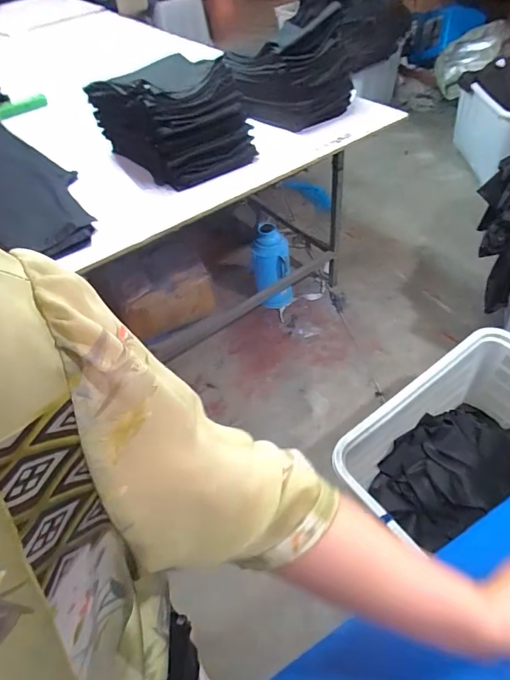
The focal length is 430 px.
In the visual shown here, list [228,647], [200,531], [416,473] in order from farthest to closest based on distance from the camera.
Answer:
1. [416,473]
2. [228,647]
3. [200,531]

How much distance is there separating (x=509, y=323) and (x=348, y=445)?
87.9 centimetres

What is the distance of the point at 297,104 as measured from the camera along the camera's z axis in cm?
119.9

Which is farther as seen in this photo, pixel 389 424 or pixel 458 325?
pixel 458 325

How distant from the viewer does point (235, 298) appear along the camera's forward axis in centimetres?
207.1

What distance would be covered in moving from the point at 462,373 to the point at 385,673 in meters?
1.026

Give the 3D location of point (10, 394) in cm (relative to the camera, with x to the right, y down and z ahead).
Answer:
(-9.3, 2.0, 16.7)

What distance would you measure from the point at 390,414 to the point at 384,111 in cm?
90.7

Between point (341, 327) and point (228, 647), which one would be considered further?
point (341, 327)

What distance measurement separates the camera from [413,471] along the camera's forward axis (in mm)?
1321

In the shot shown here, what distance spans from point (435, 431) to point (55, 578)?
52.56 inches

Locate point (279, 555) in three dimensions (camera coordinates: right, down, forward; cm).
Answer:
(2.0, 18.0, 37.2)

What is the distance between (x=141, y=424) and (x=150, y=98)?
37.90 inches

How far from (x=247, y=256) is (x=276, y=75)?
3.310ft

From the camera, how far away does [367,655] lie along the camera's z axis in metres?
0.487

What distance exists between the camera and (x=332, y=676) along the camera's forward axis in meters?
0.482

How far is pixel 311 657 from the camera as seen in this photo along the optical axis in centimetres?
49.4

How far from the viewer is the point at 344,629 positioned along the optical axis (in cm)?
50.3

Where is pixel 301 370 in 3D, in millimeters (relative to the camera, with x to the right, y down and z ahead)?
(180, 114, 1663)

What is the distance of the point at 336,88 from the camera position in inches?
46.88

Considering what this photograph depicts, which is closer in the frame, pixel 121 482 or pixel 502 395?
pixel 121 482

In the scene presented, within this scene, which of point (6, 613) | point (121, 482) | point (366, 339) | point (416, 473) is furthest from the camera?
point (366, 339)

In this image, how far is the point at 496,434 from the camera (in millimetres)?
1298
